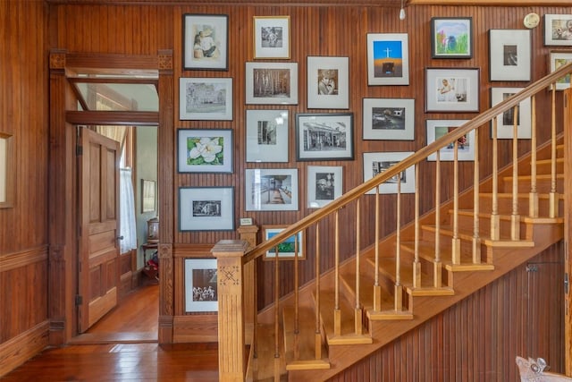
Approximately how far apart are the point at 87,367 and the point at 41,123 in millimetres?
2267

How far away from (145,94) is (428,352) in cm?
462

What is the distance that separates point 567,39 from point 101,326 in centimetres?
582

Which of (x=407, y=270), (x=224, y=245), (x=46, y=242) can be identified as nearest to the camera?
(x=224, y=245)

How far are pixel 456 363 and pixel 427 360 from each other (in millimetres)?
209

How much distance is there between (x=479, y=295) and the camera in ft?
7.14

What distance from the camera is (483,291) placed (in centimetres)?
218

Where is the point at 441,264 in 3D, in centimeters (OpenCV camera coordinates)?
(105, 49, 211)

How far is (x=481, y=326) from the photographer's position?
2.19 m

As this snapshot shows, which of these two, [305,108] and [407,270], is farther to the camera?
[305,108]

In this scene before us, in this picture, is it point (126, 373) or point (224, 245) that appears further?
point (126, 373)

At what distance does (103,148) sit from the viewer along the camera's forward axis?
369 centimetres

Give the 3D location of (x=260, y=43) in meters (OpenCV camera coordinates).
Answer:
(-0.26, -1.50, 3.20)

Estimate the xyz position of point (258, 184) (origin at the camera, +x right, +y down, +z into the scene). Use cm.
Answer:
(-28, -6, 321)

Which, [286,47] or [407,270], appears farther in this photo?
[286,47]

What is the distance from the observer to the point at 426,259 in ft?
7.57

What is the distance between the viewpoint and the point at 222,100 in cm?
319

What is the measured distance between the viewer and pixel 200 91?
318cm

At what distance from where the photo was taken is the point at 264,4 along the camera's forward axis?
3.20 meters

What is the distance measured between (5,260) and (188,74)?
2272 millimetres

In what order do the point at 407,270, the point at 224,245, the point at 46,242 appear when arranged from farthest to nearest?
1. the point at 46,242
2. the point at 407,270
3. the point at 224,245

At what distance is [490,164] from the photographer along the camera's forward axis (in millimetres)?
3289

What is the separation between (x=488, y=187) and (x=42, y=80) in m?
4.56
